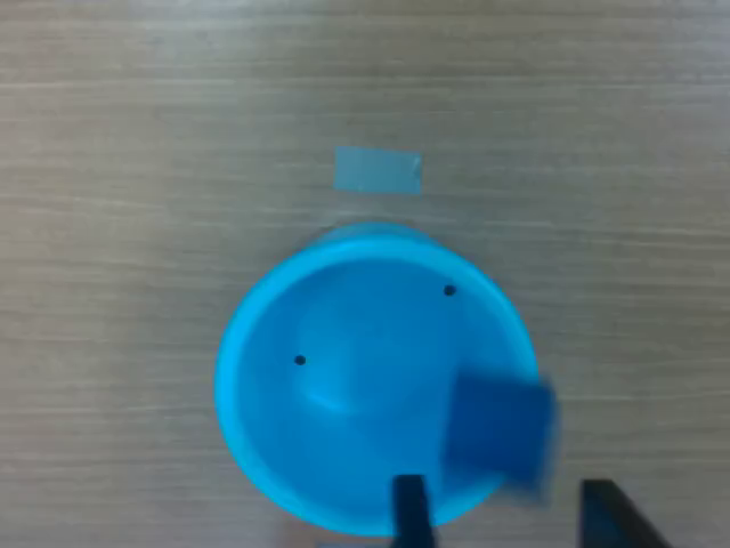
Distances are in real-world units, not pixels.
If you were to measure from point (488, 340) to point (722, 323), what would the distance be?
0.113 meters

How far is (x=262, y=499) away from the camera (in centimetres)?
30.9

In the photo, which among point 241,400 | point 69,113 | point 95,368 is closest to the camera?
point 241,400

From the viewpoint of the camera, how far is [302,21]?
0.257m

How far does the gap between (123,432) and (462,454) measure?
0.158 metres

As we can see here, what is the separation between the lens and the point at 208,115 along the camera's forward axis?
0.266 m

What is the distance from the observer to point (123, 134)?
0.268 m

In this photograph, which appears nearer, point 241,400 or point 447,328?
point 241,400

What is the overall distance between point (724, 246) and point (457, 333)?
0.363 ft

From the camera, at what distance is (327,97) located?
0.264m

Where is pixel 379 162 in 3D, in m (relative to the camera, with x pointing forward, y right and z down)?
(0.270, 0.006, -0.044)

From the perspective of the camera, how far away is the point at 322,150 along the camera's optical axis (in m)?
0.269

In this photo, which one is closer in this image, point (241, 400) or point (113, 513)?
point (241, 400)

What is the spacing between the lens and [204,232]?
278 mm

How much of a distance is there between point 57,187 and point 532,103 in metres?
0.185

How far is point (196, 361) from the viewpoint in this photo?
0.958 ft

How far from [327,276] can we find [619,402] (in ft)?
0.443

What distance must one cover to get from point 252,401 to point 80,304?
0.096 meters

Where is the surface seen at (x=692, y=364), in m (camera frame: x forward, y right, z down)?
(0.292, 0.136, 0.037)

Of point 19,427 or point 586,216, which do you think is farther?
point 19,427

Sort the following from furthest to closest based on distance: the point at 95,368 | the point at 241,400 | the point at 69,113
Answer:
1. the point at 95,368
2. the point at 69,113
3. the point at 241,400

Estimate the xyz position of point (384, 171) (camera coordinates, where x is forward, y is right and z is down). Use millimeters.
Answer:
(271, 8, -41)

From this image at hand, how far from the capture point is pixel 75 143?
269mm
